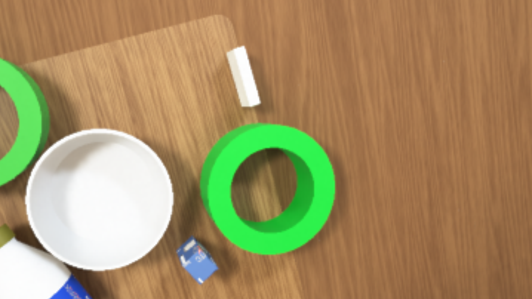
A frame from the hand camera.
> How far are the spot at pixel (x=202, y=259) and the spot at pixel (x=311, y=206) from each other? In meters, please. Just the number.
0.108
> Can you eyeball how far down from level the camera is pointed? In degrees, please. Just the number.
74
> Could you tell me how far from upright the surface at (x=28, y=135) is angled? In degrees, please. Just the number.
90
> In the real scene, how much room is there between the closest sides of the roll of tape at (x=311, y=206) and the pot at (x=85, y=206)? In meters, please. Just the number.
0.031
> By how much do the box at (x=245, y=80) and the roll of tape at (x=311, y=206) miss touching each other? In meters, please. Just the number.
0.018
